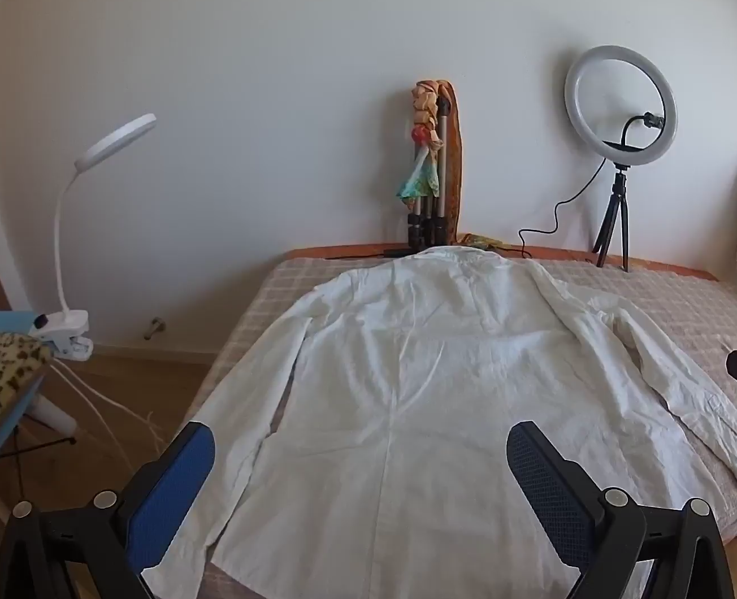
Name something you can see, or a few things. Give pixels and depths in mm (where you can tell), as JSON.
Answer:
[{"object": "white long-sleeved shirt", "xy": [425, 400], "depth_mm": 333}, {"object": "clip lamp", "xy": [66, 331], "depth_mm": 368}, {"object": "checked bed cover", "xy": [707, 315]}]

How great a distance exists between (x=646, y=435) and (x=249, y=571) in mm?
378

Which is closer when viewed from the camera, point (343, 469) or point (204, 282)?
point (343, 469)

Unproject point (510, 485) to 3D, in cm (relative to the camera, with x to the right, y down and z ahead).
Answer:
(11.9, 15.2, 24.0)

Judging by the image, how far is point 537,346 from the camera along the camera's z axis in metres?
0.393

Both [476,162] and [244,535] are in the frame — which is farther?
[476,162]

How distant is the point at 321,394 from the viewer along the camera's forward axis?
1.154 ft

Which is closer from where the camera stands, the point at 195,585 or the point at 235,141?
the point at 195,585

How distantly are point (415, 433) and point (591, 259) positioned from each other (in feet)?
2.026

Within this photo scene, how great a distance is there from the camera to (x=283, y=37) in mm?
520

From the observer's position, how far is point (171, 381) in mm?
890

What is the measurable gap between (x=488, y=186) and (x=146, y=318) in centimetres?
98.6

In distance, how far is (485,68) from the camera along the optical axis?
53.3cm

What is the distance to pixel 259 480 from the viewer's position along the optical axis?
0.266 m

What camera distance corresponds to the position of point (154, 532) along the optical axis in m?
0.059

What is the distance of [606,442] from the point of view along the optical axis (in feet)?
0.849

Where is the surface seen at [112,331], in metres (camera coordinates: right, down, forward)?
(-0.866, 0.094, 0.939)

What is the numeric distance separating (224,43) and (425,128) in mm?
451
